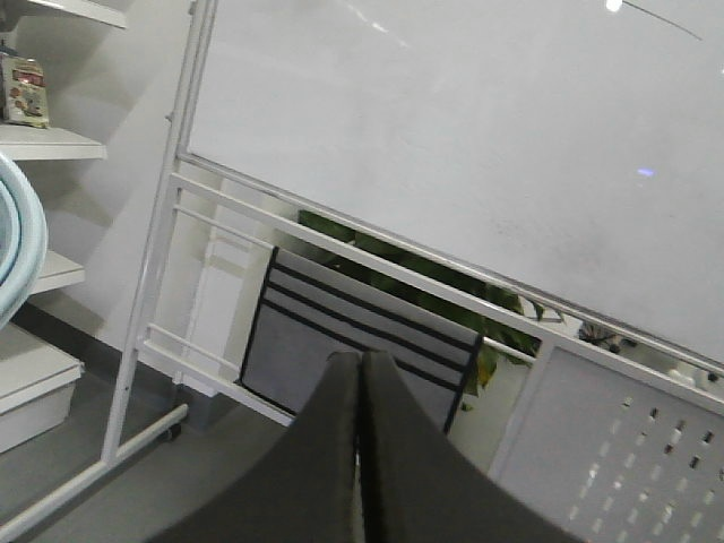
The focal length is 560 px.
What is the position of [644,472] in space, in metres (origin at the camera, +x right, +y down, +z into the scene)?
(0.405, 0.315, 0.810)

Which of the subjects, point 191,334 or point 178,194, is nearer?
point 178,194

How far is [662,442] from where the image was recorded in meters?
0.80

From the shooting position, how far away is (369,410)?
0.09 meters

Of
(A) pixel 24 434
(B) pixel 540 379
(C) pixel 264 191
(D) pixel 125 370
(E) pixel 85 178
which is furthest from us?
(E) pixel 85 178

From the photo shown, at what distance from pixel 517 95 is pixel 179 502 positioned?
1243mm

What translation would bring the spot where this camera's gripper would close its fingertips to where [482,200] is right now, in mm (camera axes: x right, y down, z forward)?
(184, -112, 740)

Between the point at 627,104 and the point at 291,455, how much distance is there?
0.81m

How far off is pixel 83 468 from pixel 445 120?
1.20m

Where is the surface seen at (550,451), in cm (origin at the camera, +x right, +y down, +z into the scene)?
(28.4, 30.1, 85.1)

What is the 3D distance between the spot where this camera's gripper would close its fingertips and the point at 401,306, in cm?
81.9

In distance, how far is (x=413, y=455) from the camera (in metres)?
0.08

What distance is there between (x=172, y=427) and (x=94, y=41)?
104.3cm

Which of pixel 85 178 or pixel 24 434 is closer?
pixel 24 434

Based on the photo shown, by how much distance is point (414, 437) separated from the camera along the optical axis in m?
0.08

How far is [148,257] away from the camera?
1.08m

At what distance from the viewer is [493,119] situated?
837mm

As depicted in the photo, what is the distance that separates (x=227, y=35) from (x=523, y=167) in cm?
57.7

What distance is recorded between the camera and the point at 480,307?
87.9cm

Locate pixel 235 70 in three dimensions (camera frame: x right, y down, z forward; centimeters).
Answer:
(-23.1, -33.3, 101.5)

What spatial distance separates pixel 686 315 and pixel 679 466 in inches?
8.59

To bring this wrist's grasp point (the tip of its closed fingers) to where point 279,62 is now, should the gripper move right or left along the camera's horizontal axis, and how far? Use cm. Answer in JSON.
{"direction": "left", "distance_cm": 14.6}

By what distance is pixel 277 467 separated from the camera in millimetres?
73

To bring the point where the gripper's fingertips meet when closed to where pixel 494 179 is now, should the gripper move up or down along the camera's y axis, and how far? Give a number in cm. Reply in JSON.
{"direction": "up", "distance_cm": 14.4}

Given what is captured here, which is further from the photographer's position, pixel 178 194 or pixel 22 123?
pixel 22 123

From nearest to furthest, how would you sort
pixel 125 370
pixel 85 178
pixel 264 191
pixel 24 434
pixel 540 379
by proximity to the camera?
pixel 540 379
pixel 264 191
pixel 125 370
pixel 24 434
pixel 85 178

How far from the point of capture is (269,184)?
3.352 ft
